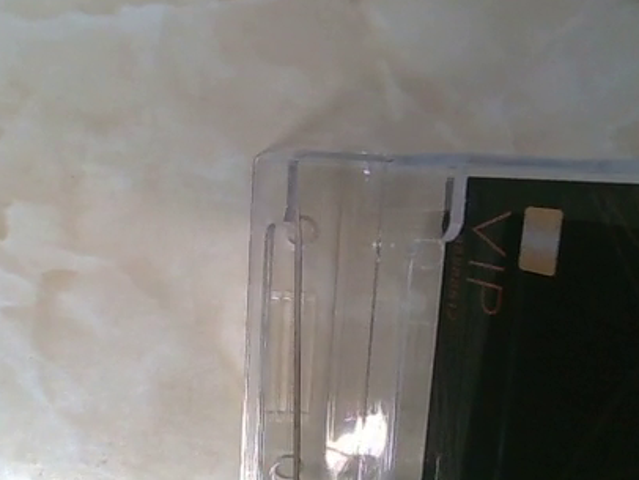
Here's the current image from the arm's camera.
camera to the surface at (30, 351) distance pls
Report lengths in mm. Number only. 145
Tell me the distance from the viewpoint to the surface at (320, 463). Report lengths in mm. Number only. 158
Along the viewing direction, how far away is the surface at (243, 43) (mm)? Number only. 145
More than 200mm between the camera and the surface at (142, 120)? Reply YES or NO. NO
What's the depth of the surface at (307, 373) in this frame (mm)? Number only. 155
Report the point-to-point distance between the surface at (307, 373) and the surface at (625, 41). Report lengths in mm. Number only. 113
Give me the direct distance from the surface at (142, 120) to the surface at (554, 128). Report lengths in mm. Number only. 100
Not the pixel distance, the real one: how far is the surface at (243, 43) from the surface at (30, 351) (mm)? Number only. 89
